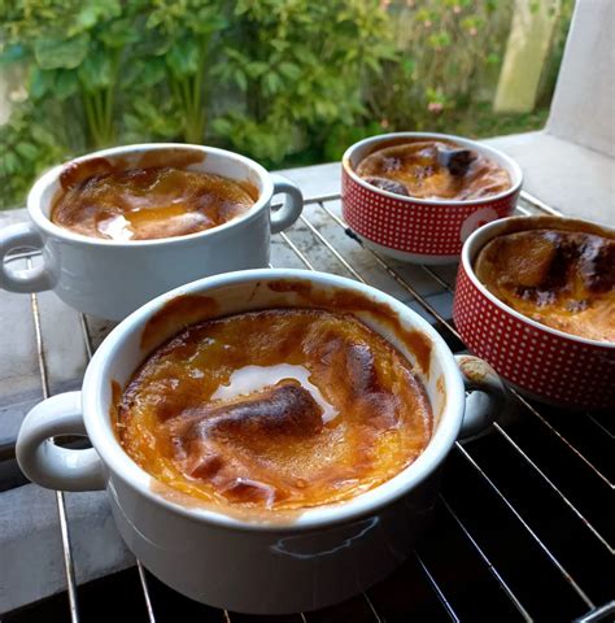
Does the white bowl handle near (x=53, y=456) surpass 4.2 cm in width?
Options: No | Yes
No

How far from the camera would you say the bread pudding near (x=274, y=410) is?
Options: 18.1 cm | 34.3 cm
34.3 cm

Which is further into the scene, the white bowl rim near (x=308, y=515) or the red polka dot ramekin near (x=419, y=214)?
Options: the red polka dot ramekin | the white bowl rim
the red polka dot ramekin

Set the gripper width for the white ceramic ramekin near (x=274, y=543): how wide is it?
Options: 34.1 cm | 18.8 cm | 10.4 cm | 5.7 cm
10.4 cm

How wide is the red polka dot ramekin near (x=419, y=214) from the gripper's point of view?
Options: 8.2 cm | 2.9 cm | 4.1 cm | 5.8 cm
8.2 cm

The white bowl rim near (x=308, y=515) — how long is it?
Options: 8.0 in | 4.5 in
4.5 in

